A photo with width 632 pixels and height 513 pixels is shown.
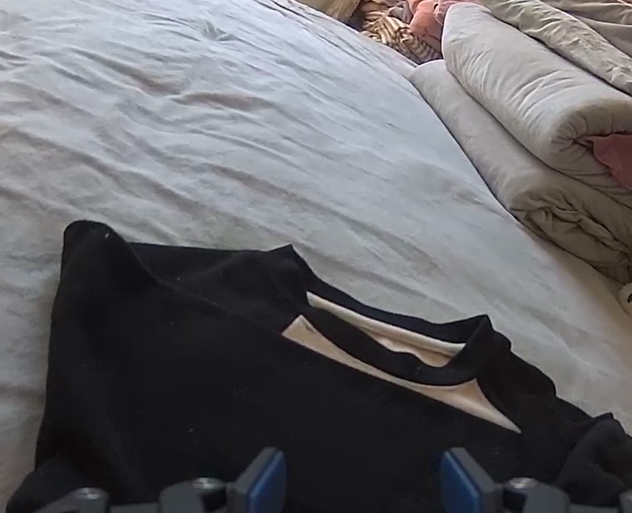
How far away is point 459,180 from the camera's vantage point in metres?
0.670

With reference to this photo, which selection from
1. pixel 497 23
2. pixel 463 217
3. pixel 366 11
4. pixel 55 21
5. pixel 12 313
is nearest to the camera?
pixel 12 313

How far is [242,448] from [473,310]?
0.281 metres

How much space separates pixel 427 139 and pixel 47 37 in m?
0.566

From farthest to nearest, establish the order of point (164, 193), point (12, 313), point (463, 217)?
point (463, 217)
point (164, 193)
point (12, 313)

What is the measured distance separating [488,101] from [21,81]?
0.710m

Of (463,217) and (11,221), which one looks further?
(463,217)

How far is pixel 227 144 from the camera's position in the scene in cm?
42.1

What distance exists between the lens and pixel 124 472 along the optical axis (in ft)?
0.491

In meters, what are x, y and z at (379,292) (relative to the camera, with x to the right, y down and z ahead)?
(0.043, 0.024, 0.363)

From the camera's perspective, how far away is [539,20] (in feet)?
2.883

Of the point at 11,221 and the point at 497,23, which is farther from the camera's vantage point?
the point at 497,23

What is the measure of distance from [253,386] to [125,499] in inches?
3.23

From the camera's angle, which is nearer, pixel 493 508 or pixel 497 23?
pixel 493 508

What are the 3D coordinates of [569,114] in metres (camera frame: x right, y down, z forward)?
(0.336, -0.204, 0.657)

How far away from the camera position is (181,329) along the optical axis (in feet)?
0.714

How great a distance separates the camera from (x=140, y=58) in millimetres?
475

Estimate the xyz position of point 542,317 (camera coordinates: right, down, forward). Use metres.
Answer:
(0.220, 0.056, 0.489)

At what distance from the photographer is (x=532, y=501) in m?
0.086

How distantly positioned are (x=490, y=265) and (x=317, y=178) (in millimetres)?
193

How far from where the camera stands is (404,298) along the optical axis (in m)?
0.373

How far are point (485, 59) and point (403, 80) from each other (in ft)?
0.784

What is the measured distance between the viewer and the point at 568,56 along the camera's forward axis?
2.611ft
